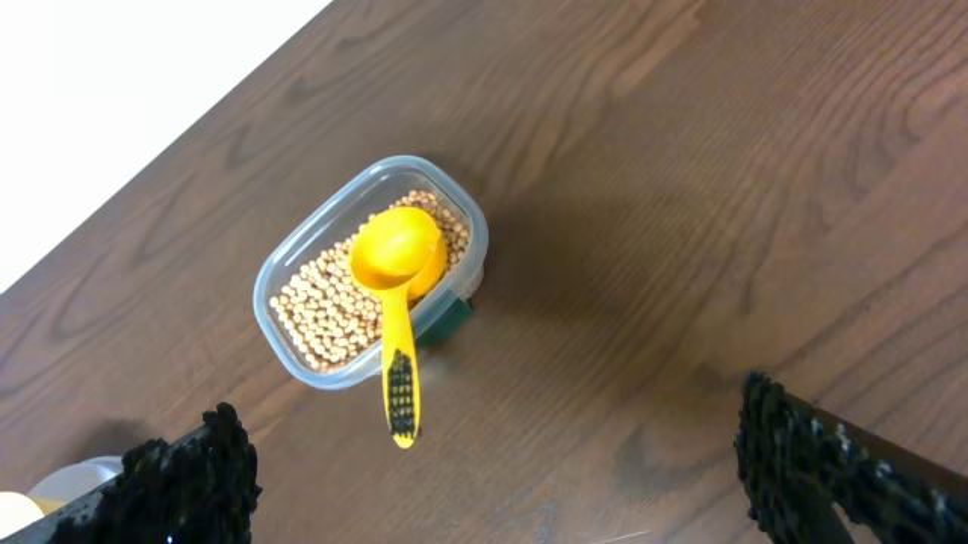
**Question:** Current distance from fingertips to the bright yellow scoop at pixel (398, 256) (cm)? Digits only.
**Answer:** 25.0

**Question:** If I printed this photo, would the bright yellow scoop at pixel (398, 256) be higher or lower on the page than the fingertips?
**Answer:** higher

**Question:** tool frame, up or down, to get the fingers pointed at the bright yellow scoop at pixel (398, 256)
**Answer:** down

